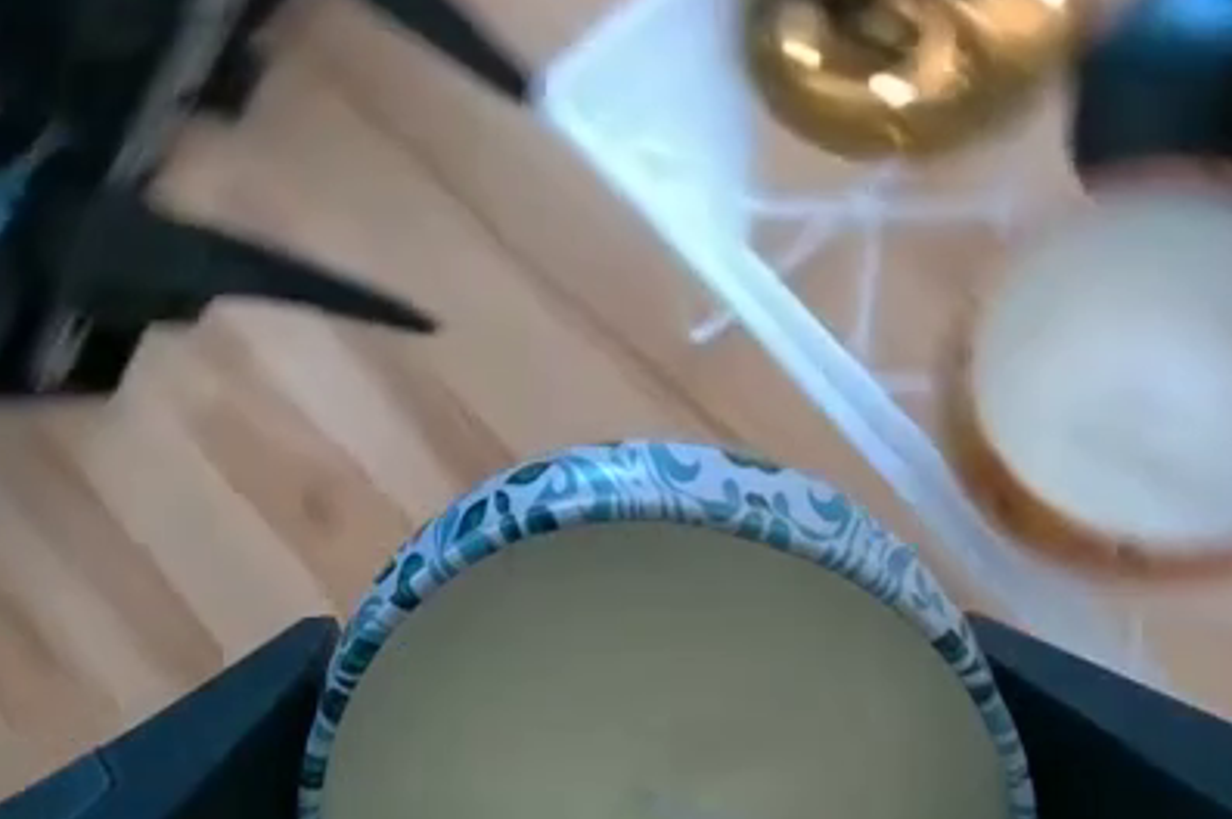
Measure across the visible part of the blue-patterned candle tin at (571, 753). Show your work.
Real span ≈ 5.9 cm
Endpoints: (305, 753), (1025, 753)
Span in pixels = 1025 - 305 = 720 px
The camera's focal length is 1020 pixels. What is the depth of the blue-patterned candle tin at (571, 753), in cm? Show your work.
Depth = focal length · real span / span in pixels = 1020 · 5.9 / 720 = 8.4 cm
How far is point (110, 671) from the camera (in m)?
0.40
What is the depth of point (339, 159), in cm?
41.1
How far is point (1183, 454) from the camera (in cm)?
14.3
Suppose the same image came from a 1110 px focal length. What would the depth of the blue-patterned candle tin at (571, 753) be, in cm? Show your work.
Depth = focal length · real span / span in pixels = 1110 · 5.9 / 720 = 9.1 cm
